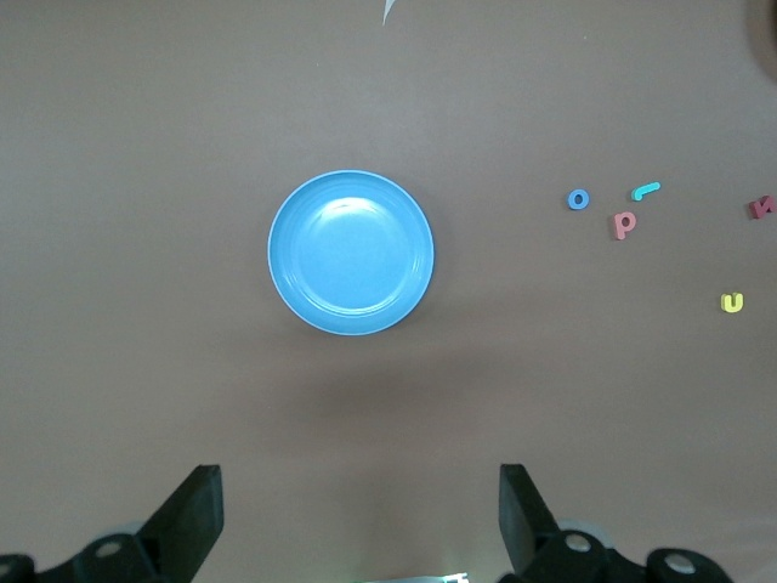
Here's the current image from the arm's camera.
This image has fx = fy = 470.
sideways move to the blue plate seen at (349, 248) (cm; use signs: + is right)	-4.3
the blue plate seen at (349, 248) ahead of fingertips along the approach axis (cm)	42.0
